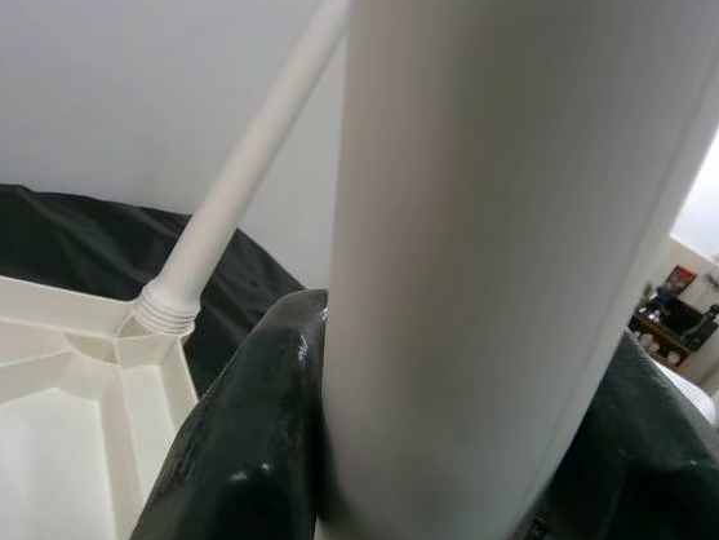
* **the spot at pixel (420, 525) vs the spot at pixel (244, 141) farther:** The spot at pixel (244, 141)
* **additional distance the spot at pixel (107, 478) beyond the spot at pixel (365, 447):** 26.8 centimeters
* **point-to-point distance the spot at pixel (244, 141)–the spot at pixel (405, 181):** 38.7 centimeters
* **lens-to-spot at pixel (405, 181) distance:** 6.1 centimeters
